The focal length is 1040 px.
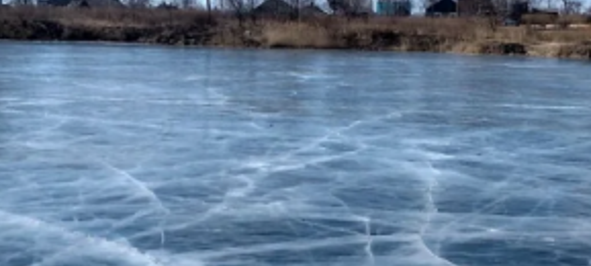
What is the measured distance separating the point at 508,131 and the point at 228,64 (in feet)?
45.0

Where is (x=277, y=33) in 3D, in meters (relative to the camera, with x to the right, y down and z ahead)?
(-0.61, -3.34, 35.20)

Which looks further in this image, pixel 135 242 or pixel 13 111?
pixel 13 111

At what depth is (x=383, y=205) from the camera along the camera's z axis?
7.04 meters

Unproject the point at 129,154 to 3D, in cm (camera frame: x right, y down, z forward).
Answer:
(-144, 19, 916)

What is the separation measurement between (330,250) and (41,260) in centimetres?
154

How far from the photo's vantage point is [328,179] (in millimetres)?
8015

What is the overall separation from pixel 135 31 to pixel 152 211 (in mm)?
32436

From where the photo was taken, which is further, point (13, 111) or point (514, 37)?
point (514, 37)

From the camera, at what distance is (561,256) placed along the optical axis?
5695mm

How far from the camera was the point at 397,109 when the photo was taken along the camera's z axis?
45.0ft

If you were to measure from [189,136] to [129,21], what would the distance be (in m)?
30.9

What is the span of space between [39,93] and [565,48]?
810 inches

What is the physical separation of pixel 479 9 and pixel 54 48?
1030 inches

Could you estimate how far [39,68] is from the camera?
2153cm

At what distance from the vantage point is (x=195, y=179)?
8.00 m

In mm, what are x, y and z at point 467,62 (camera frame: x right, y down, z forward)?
(4538, -1863, 27264)

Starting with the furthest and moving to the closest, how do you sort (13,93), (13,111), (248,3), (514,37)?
(248,3) > (514,37) > (13,93) > (13,111)

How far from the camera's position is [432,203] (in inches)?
282

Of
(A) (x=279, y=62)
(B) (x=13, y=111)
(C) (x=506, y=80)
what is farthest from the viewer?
(A) (x=279, y=62)

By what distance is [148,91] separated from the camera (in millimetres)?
16083

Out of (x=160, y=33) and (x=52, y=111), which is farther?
(x=160, y=33)

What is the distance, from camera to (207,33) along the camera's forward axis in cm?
3739
